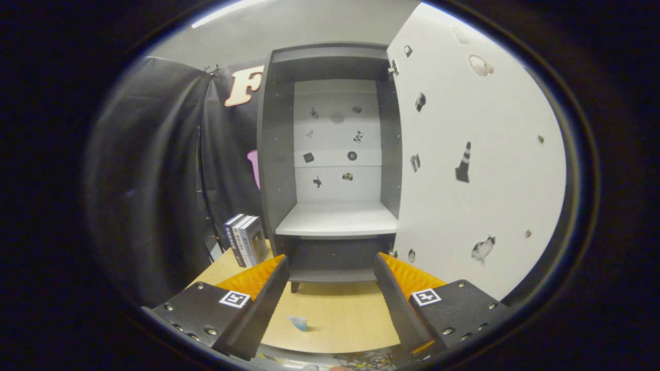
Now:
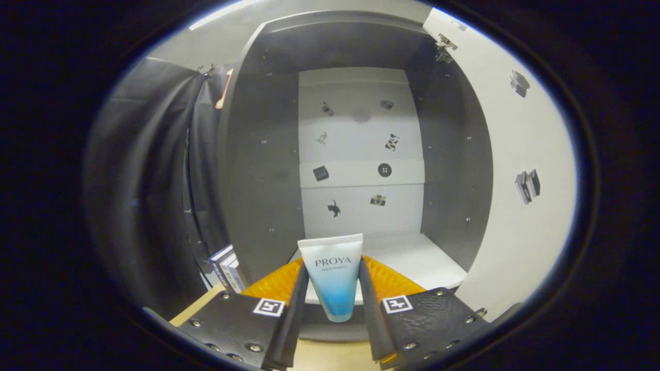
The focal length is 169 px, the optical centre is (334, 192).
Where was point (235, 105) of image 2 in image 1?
[263, 116]
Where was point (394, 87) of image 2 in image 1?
[365, 95]
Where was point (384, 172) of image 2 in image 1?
[352, 157]
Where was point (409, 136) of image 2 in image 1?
[371, 132]
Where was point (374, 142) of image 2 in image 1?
[346, 137]
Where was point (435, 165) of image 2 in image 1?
[386, 153]
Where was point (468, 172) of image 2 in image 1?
[398, 156]
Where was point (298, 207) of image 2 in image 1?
[292, 180]
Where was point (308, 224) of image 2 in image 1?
[299, 192]
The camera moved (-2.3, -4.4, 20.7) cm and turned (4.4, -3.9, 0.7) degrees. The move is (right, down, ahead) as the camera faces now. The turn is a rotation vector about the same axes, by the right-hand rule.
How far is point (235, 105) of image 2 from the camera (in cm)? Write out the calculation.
Match in image 1: (263, 116)
Lens distortion: too large to triangulate
Estimated depth: about 15.4 cm
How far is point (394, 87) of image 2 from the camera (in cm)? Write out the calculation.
Match in image 1: (365, 95)
Lens distortion: too large to triangulate
Estimated depth: about 40.2 cm
